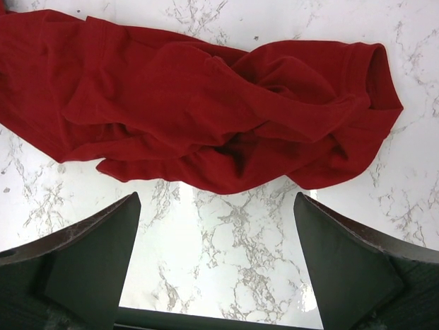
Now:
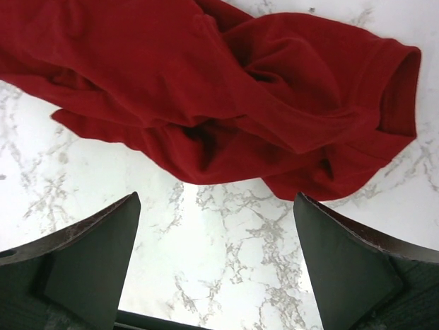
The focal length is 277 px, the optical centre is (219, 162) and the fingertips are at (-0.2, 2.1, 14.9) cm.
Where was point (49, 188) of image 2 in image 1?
[48, 196]
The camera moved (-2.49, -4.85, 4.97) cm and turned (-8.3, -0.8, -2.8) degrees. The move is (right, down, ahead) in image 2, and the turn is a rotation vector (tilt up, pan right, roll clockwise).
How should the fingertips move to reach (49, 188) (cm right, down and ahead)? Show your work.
Match in image 1: (48, 196)
Lens distortion: small
Without the rotation = (48, 196) rotated by (8.3, 0.8, 2.8) degrees = (54, 147)
Parallax in y = 147 − 188 = -41 px
Pixels from centre = 147 − 162 = -15 px
Depth = (focal length × move down − pixels from centre × move ahead) / parallax = (277 × (-4.85) − (-15) × 4.97) / (-41) = (-1343.45 − (-74.55)) / (-41) = -1268.9 / (-41) = 30.9 cm
Right of the camera ≈ -19.1 cm
Down from the camera ≈ 2.8 cm
Offset = (right, down, depth) − fingertips = (-19.1, 2.8, 30.9) − (-0.2, 2.1, 14.9) = (-18.9, 0.7, 16.0) cm
Between the fingers? no
